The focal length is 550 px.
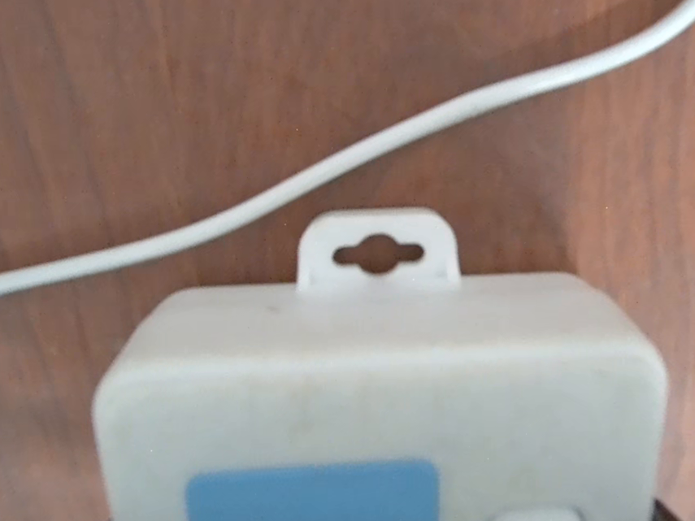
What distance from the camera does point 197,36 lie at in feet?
0.280

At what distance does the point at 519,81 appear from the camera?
0.275ft

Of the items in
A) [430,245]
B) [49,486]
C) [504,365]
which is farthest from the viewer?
[49,486]

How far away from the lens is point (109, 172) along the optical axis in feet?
0.305

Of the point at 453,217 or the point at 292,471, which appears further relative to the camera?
the point at 453,217

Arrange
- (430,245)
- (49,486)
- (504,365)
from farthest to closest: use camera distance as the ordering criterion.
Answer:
(49,486) > (430,245) > (504,365)

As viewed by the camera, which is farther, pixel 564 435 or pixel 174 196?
pixel 174 196

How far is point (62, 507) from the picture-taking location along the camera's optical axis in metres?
0.115

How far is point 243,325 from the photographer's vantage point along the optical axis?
0.250 ft

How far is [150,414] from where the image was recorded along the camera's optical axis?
0.069 metres

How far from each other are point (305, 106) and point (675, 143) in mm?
64

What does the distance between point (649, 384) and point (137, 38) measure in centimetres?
8.7

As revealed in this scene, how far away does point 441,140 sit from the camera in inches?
3.51

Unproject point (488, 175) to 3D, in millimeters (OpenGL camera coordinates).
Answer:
(25, 14, -91)

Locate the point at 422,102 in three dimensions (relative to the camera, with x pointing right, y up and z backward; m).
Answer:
(0.013, 0.025, -0.087)

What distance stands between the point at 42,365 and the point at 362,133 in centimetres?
6.9

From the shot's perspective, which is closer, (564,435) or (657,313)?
(564,435)

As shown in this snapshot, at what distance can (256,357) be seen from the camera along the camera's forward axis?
6.9cm

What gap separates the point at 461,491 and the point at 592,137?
0.187ft

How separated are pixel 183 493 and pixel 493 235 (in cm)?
5.9

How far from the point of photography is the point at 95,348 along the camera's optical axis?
10.4 centimetres

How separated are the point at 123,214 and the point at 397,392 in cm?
5.6

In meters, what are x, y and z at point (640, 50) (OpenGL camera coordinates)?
(0.047, 0.032, -0.081)
